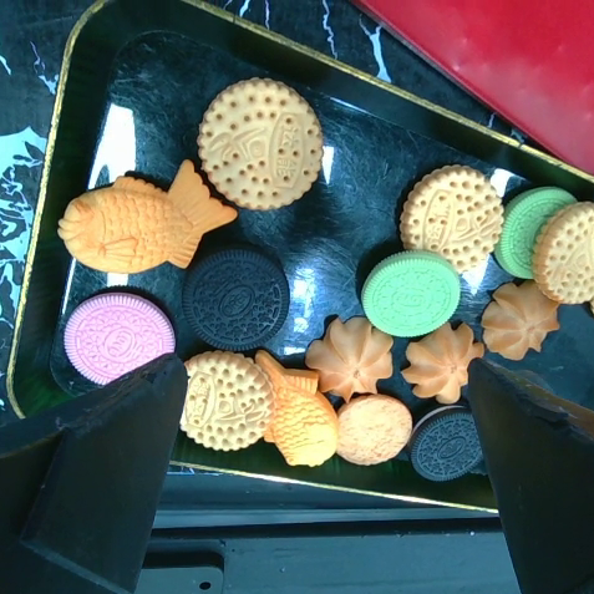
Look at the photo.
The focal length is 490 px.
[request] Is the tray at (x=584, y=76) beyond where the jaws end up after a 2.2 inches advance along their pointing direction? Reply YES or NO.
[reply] YES
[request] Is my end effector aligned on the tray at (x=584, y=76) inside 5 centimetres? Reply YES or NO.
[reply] NO
